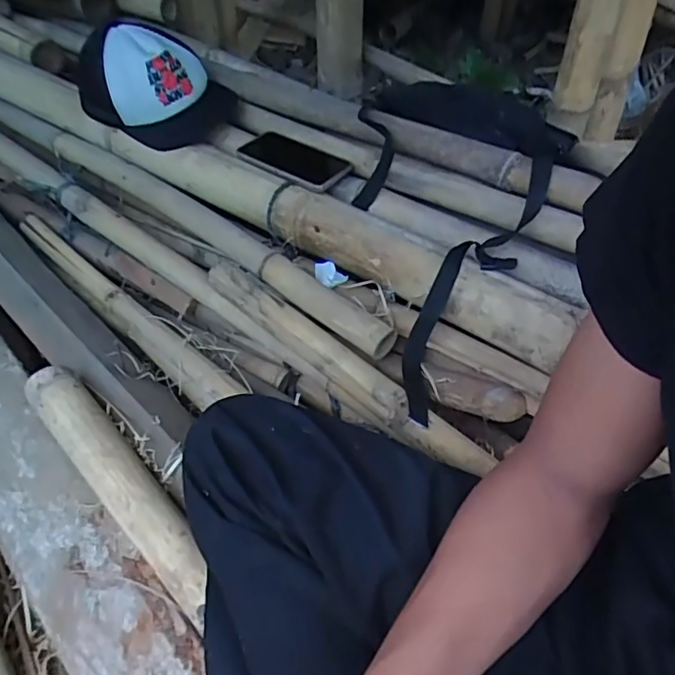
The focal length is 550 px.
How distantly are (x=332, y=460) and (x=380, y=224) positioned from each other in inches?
15.12

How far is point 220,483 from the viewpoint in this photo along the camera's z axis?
428mm

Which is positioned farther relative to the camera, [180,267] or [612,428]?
[180,267]

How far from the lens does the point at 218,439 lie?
431mm

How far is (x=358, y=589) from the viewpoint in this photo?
0.42 m

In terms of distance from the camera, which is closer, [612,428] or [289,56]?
[612,428]

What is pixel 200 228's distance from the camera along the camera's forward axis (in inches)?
30.30

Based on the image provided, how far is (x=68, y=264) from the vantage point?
84.0 cm

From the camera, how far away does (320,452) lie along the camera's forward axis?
43.7 cm

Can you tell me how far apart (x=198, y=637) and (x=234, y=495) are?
0.556 ft

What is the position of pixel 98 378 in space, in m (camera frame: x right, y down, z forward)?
(-0.270, 0.046, 0.621)

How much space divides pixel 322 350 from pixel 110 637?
0.35m

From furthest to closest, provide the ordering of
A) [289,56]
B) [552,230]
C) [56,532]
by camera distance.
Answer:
1. [289,56]
2. [552,230]
3. [56,532]

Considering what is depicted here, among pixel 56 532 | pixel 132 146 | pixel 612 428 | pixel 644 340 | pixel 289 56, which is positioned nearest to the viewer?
pixel 644 340

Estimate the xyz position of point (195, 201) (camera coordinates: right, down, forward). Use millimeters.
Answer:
(-206, -198, 801)

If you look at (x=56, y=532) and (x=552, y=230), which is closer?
(x=56, y=532)

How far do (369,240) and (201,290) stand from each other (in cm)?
23.5

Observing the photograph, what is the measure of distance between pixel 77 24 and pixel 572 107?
965mm

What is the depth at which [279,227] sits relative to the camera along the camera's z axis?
0.76m

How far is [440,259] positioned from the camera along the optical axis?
26.72 inches

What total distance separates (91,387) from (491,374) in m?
0.45

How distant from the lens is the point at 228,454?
42.8 centimetres

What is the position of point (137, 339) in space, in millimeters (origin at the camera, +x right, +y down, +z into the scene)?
(-276, 3, 760)
